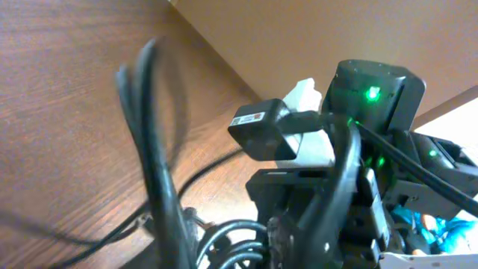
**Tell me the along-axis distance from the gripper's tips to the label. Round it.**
0.08 m

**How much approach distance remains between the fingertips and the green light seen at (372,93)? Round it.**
0.12 m

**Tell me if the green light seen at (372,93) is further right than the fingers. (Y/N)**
Y

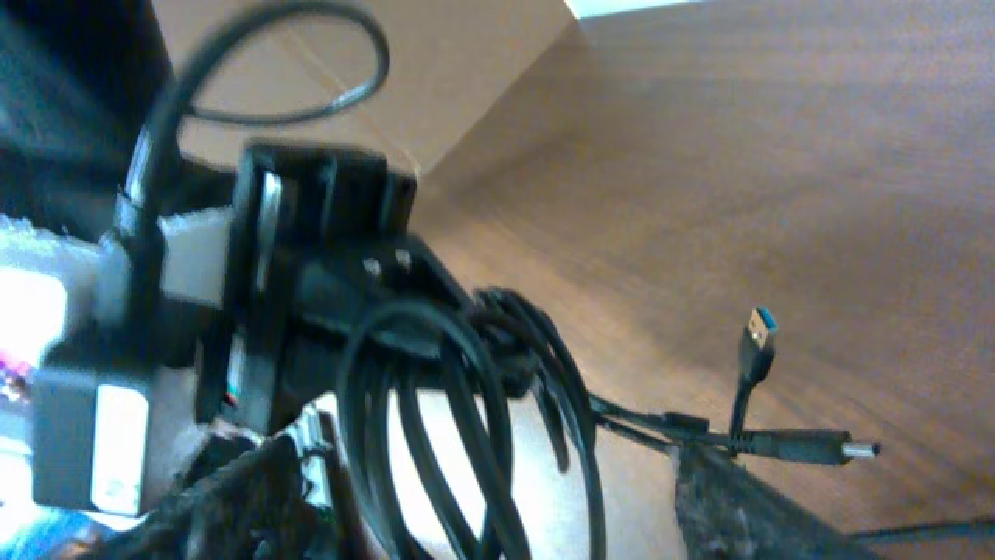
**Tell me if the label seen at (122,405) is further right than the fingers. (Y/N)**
N

